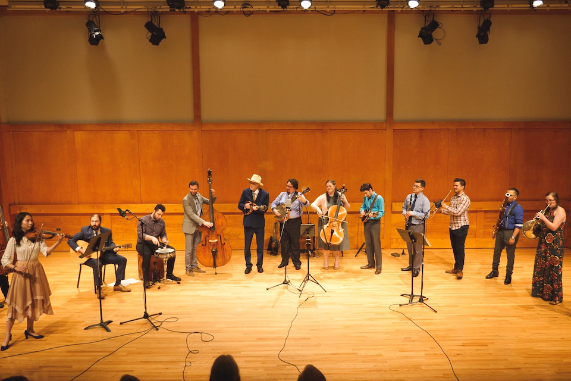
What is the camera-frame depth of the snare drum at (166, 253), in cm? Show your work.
Edge pixels: (154, 253), (175, 253)
True span across the view ~ 32.0 cm
Span in the image = 175 - 154 = 21 px
Focal length ~ 380 px
Distance = focal length * true span / span in the image = 380 * 32.0 / 21 = 579.0 cm
